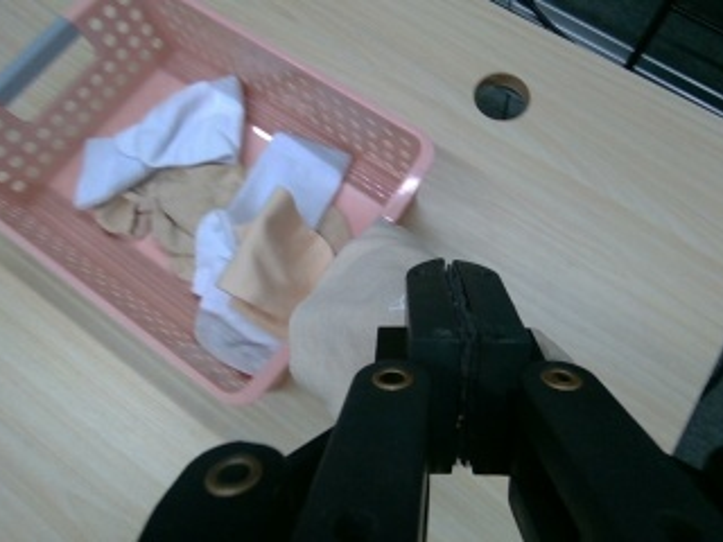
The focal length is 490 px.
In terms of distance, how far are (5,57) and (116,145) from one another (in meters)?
0.173

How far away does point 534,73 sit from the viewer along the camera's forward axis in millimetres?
424

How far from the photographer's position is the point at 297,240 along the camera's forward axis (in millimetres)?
364

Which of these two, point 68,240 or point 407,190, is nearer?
point 407,190

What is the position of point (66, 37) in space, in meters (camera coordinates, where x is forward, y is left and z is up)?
(0.387, 0.220, 0.176)

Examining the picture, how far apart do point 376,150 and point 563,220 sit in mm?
160

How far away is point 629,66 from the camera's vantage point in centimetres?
105.2

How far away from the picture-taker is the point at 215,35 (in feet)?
1.280

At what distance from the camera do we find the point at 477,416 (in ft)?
0.258

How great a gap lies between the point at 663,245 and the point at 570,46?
198mm

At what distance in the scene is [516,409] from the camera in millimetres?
74

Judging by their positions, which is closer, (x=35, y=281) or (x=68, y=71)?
(x=35, y=281)

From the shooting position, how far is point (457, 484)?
338 millimetres

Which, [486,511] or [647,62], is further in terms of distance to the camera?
[647,62]

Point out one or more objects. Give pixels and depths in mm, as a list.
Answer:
- basket [403,145]: 346 mm

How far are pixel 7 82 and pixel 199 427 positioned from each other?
284 mm

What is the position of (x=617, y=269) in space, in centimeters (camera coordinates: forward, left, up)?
(36.8, -20.1, 0.1)

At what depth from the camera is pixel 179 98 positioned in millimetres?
422
